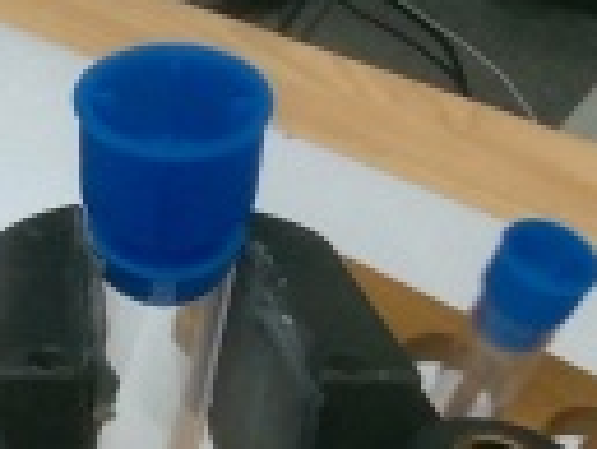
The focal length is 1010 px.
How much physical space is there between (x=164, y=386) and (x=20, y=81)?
0.361m

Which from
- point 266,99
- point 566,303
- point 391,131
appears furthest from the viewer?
point 391,131

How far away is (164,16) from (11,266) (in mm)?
447

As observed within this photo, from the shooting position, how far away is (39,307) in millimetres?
79

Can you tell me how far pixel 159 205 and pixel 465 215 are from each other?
0.321 m

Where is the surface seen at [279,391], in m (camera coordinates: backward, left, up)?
(-0.079, 0.002, -0.013)

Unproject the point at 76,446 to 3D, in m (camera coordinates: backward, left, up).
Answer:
(-0.074, 0.017, -0.017)

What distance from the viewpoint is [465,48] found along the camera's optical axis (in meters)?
1.751

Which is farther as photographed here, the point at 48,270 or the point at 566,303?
the point at 566,303

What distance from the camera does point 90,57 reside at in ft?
1.569

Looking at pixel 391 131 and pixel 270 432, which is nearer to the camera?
pixel 270 432

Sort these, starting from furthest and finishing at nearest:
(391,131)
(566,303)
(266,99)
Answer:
(391,131) > (566,303) > (266,99)

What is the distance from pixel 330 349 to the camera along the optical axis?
0.252ft

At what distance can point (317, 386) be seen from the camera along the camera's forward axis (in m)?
0.074

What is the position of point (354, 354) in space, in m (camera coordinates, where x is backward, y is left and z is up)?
(-0.077, -0.004, -0.010)

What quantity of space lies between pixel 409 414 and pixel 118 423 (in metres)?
0.026

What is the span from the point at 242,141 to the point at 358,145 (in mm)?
376

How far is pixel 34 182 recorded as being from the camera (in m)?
0.370

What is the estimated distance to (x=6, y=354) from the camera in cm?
7.3

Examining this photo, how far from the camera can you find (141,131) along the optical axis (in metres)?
0.073

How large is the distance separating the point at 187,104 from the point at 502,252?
113mm

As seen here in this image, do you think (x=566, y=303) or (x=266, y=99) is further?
(x=566, y=303)

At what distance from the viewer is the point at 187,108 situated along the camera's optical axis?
7.4 centimetres
